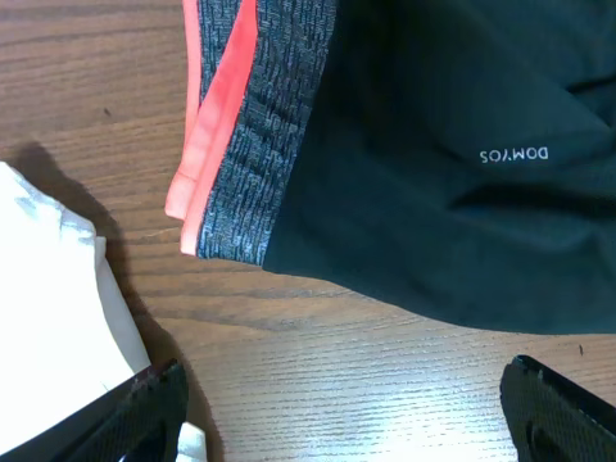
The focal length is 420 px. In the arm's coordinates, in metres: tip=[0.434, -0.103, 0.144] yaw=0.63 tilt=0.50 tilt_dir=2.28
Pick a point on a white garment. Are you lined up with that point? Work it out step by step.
White garment: at (39, 347)
Spot straight below the gripper: (354, 298)
Error right in the picture ≈ -0.164 m
Error up in the picture ≈ -0.024 m
Picture right, in the arm's axes = (cos(yaw), sin(yaw)) = (cos(0.63), sin(0.63)) = (0.808, 0.589)
Picture up, in the arm's axes = (-sin(yaw), cos(yaw)) = (-0.589, 0.808)
Move = error right × picture right + error up × picture up = -0.164 × (0.808, 0.589) + (-0.024) × (-0.589, 0.808) = (-0.118, -0.116) m
New position = tip + move = (0.434, -0.103) + (-0.118, -0.116) = (0.316, -0.219) m
Distance to move = √((-0.118)² + (-0.116)²) = 0.165 m
Lined up (within 0.02 m)? 0.165 ≥ 0.02, so no
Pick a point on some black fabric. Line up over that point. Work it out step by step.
Black fabric: at (578, 235)
Spot straight below the gripper: (354, 298)
Error right in the picture ≈ 0.124 m
Error up in the picture ≈ 0.038 m
Picture right, in the arm's axes = (cos(yaw), sin(yaw)) = (cos(0.63), sin(0.63)) = (0.808, 0.589)
Picture up, in the arm's axes = (-sin(yaw), cos(yaw)) = (-0.589, 0.808)
Move = error right × picture right + error up × picture up = 0.124 × (0.808, 0.589) + 0.038 × (-0.589, 0.808) = (0.078, 0.104) m
New position = tip + move = (0.434, -0.103) + (0.078, 0.104) = (0.512, 0.001) m
Distance to move = √(0.078² + 0.104²) = 0.130 m
Already lined up (within 0.02 m)? 0.130 ≥ 0.02, so no
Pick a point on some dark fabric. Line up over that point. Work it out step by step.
Dark fabric: at (295, 21)
Spot straight below the gripper: (354, 298)
Error right in the picture ≈ -0.033 m
Error up in the picture ≈ 0.157 m
Picture right, in the arm's axes = (cos(yaw), sin(yaw)) = (cos(0.63), sin(0.63)) = (0.808, 0.589)
Picture up, in the arm's axes = (-sin(yaw), cos(yaw)) = (-0.589, 0.808)
Move = error right × picture right + error up × picture up = -0.033 × (0.808, 0.589) + 0.157 × (-0.589, 0.808) = (-0.119, 0.107) m
New position = tip + move = (0.434, -0.103) + (-0.119, 0.107) = (0.315, 0.004) m
Distance to move = √((-0.119)² + 0.107²) = 0.160 m
Already lined up (within 0.02 m)? 0.160 ≥ 0.02, so no
